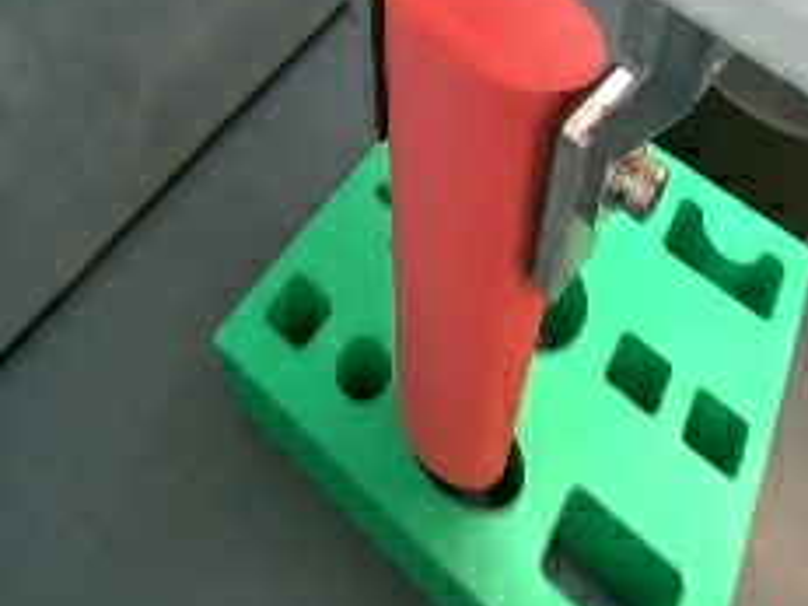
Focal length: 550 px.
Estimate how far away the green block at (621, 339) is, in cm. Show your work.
True span ≈ 23.9 cm
Endpoints: (413, 578), (740, 204)
Apparent span = √((740 - 413)² + (578 - 204)²) = 497 px
Distance from the camera = focal length × true span / apparent span = 550 × 23.9 / 497 = 26.4 cm
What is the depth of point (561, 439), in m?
0.242
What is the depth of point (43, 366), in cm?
29.1
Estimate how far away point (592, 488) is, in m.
0.233
